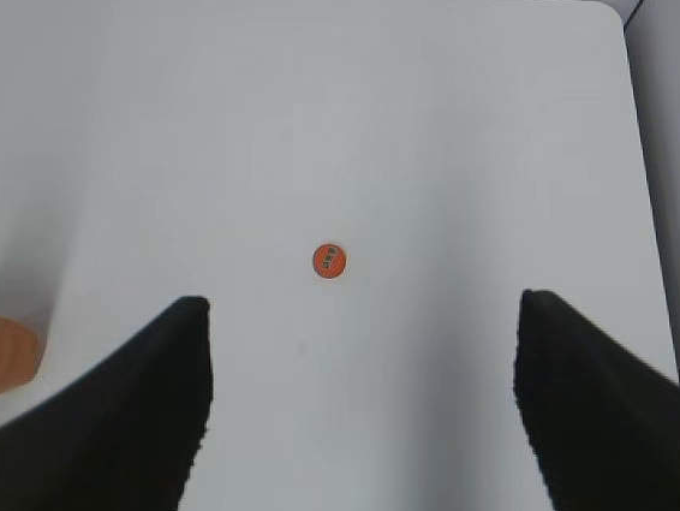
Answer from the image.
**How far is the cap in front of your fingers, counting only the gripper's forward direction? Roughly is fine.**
Roughly 365 millimeters.

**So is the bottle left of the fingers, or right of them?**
Left.

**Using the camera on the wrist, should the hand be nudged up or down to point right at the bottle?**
Down.

